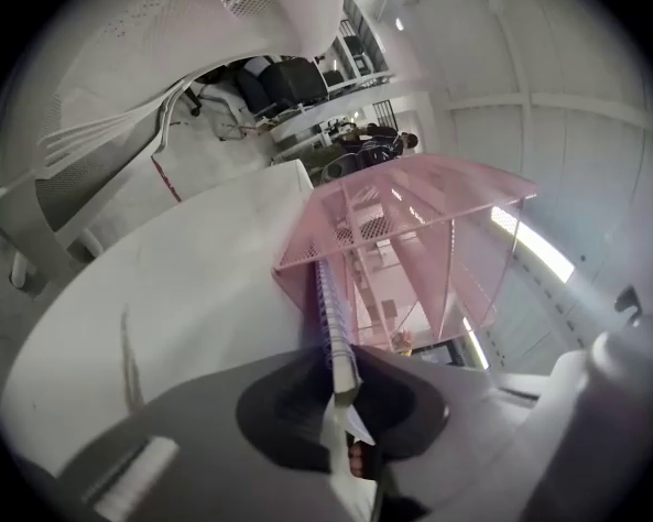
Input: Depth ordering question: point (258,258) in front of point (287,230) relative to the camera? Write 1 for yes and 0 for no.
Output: 1
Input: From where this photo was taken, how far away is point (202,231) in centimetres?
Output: 9.3 centimeters
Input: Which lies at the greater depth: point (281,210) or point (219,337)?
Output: point (281,210)
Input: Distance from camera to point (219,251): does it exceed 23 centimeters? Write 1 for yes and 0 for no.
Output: 0
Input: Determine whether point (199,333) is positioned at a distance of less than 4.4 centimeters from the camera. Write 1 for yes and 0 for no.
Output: 0
